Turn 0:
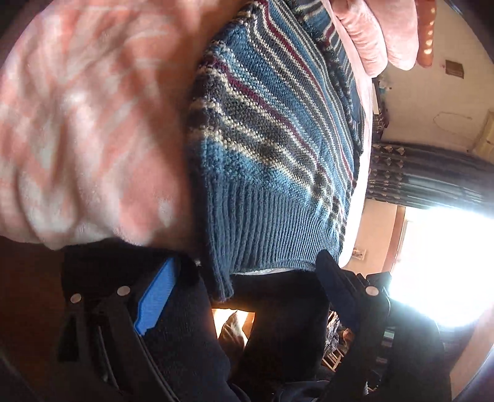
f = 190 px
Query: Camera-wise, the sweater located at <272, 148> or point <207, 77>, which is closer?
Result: Point <207, 77>.
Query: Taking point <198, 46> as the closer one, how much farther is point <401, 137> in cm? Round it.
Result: 197 cm.
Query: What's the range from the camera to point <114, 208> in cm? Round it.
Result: 8 cm.
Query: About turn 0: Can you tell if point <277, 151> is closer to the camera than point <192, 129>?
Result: No.
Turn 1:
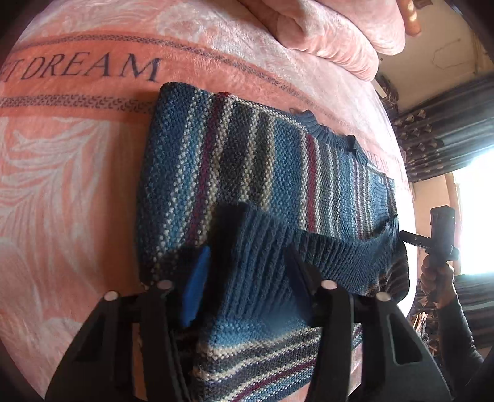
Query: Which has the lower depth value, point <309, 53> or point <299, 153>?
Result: Point <299, 153>.
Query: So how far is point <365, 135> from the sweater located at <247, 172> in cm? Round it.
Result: 40 cm.
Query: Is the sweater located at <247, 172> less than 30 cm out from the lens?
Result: Yes.
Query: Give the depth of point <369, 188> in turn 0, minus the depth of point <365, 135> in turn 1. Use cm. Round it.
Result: 183 cm.
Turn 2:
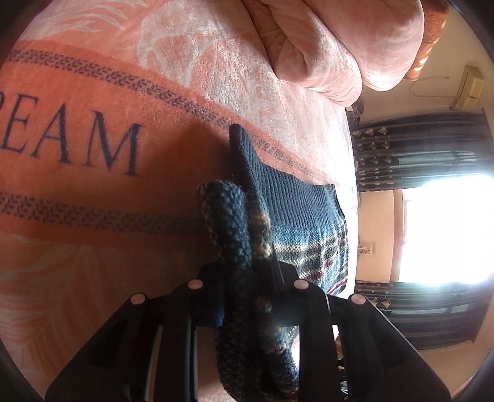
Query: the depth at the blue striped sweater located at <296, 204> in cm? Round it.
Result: 25 cm.
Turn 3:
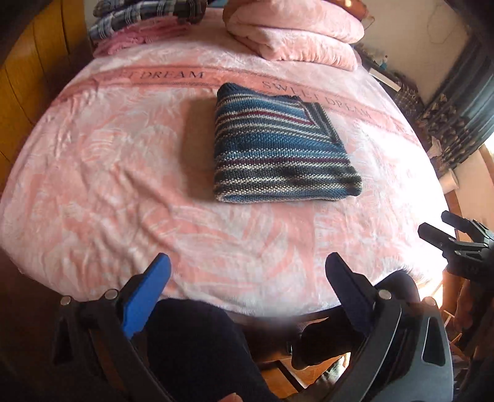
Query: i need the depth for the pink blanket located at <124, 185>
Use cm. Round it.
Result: 28 cm.
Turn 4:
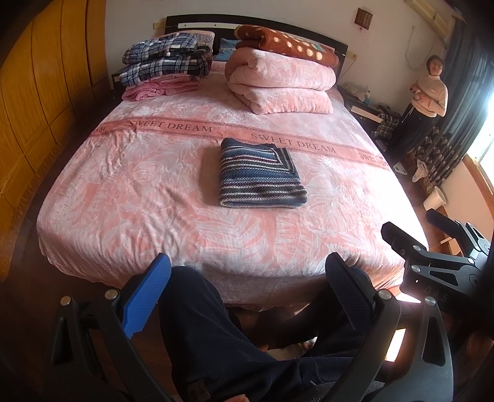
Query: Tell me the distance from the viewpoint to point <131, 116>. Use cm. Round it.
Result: 77 cm.
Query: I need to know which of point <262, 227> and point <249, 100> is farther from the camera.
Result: Point <249, 100>.
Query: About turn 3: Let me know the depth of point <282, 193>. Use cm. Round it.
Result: 29 cm.
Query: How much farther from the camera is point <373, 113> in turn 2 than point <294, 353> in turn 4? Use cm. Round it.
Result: 164 cm.
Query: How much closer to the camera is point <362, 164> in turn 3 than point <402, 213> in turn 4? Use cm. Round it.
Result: 27 cm.
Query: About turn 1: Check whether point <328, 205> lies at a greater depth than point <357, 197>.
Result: No.
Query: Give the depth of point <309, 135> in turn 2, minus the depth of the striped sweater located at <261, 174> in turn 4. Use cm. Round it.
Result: -18 cm.
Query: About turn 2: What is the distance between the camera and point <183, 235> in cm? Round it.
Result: 15 cm.
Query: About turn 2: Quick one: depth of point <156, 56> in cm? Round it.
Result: 12 cm.
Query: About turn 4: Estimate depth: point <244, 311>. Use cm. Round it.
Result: 75 cm.
